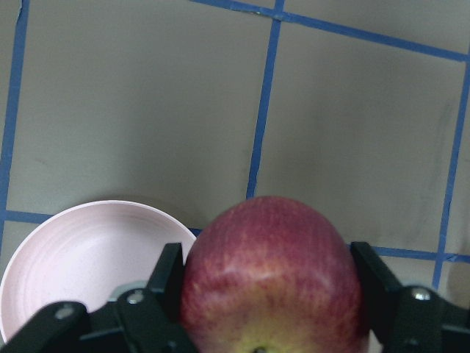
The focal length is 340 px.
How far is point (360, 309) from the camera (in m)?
0.124
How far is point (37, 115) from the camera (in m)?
0.329
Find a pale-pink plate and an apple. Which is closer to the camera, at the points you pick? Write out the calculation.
Pale-pink plate: at (97, 246), depth ~ 34.2 cm
Apple: at (272, 286), depth ~ 11.4 cm
Compare the depths: 11.4 < 34.2
Answer: apple
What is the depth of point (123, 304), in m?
0.103
